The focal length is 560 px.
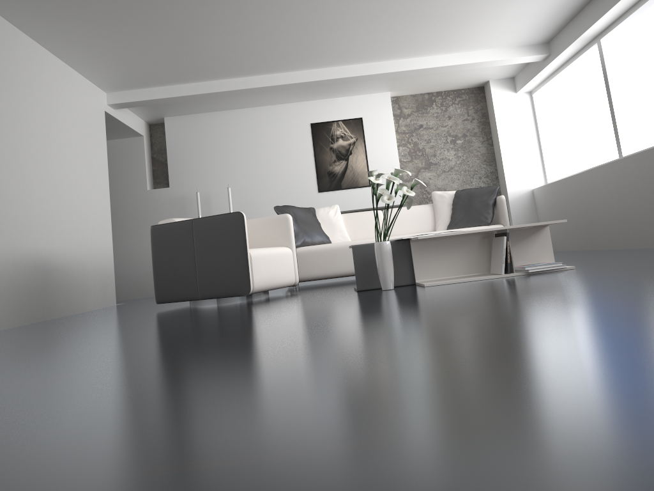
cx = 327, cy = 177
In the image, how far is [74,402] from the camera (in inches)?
48.0

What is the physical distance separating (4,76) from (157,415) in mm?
4400

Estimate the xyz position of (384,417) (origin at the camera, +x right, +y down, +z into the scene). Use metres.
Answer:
(0.09, 0.36, 0.84)

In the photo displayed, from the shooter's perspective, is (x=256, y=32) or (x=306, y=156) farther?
(x=306, y=156)

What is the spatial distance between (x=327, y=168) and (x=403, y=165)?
45.2 inches

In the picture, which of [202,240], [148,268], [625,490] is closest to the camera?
[625,490]

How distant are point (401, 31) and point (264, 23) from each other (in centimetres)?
149

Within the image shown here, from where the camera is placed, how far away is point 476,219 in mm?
5601

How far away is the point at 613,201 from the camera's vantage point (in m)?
5.70

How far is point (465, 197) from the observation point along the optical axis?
586cm

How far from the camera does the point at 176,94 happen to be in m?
6.74

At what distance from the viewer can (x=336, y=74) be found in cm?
676

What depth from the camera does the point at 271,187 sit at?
7.91 metres

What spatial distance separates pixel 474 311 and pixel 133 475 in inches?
58.7

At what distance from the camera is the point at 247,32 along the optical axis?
5.49 metres

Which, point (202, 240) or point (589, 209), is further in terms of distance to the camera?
point (589, 209)

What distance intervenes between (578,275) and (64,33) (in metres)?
4.60

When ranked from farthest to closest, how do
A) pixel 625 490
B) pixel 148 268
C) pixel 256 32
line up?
pixel 148 268 > pixel 256 32 > pixel 625 490

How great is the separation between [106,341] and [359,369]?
5.38 ft

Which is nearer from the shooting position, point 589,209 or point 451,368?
point 451,368

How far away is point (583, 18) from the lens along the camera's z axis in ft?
19.3

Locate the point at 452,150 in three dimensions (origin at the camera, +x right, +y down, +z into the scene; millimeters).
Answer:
(1841, -401, 8249)

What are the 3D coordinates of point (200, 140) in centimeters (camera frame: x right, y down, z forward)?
(-181, -54, 802)
